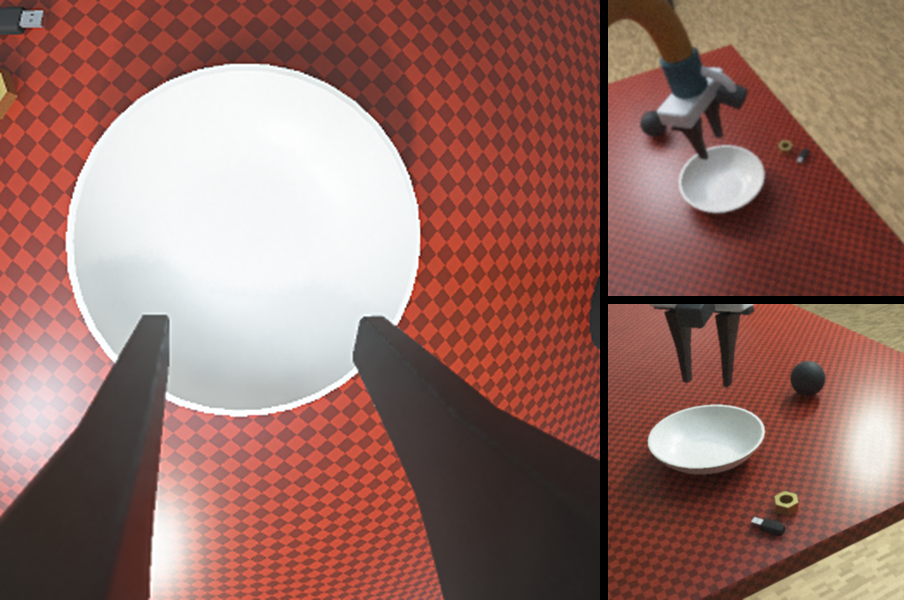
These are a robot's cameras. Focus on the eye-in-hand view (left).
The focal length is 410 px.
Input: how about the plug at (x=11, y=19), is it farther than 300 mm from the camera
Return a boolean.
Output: false
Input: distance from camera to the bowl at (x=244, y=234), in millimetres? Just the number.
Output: 196
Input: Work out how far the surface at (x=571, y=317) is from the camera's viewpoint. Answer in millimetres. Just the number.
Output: 276
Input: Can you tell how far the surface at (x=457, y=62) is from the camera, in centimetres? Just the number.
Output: 20.1
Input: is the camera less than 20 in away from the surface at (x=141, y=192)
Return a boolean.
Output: true
